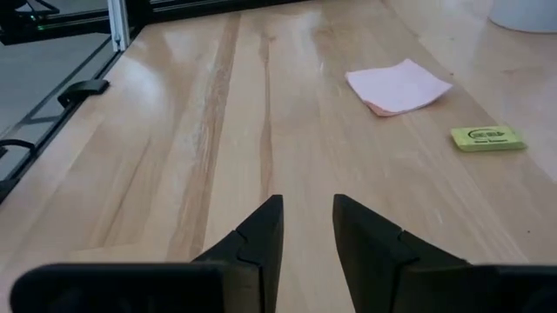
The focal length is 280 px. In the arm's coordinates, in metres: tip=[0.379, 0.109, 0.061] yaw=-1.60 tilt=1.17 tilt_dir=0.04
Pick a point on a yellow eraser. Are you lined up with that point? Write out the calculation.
Yellow eraser: at (490, 138)
Spot straight below the gripper: (318, 282)
Offset right in the picture ≈ 0.138 m
Offset up in the picture ≈ 0.097 m
Picture right, in the arm's axes = (cos(yaw), sin(yaw)) = (cos(-1.60), sin(-1.60)) = (-0.029, -1.000)
Picture up, in the arm's axes = (-sin(yaw), cos(yaw)) = (1.000, -0.029)
Move = offset right * picture right + offset up * picture up = 0.138 * (-0.029, -1.000) + 0.097 * (1.000, -0.029) = (0.093, -0.141) m
Goal = tip + move = (0.379, 0.109) + (0.093, -0.141) = (0.472, -0.032) m
Distance to move = sqrt(0.093^2 + (-0.141)^2) = 0.169 m
Lined up (within 0.02 m)? 0.169 >= 0.02, so no
